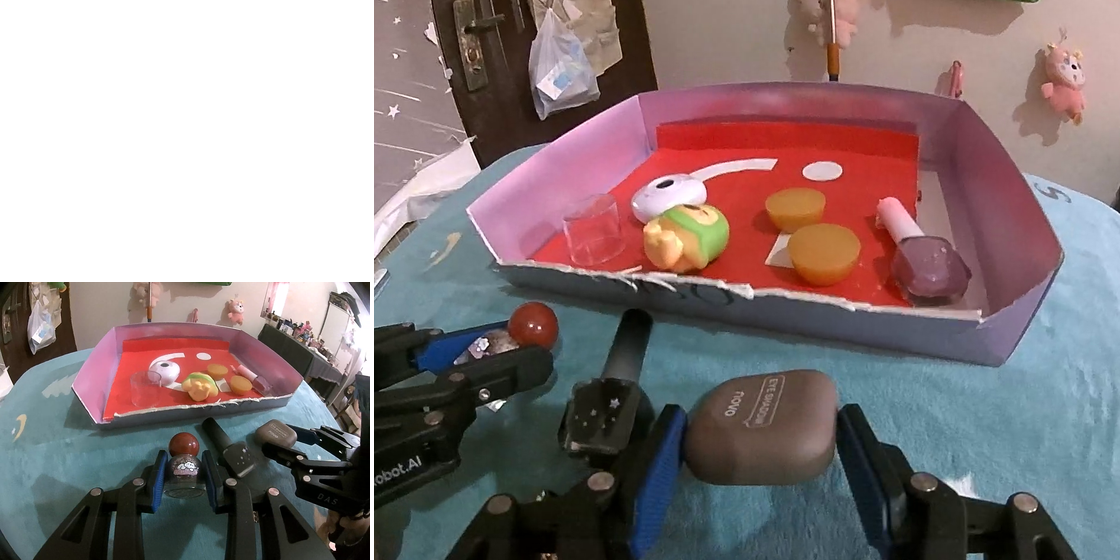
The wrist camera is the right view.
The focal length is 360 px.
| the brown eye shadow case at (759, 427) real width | 4.7 centimetres |
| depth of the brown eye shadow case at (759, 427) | 10.5 centimetres |
